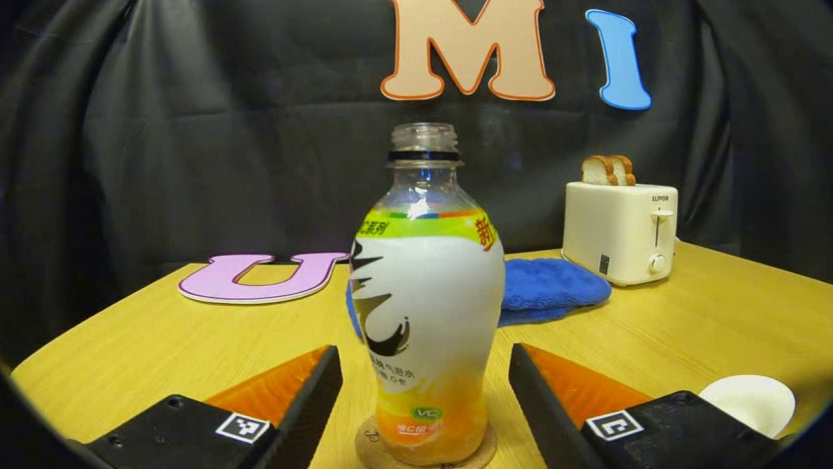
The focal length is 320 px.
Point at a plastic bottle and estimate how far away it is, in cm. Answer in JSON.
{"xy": [428, 260], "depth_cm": 10.0}
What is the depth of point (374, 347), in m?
0.11
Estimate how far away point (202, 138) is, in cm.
53.5
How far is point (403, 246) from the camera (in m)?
0.10
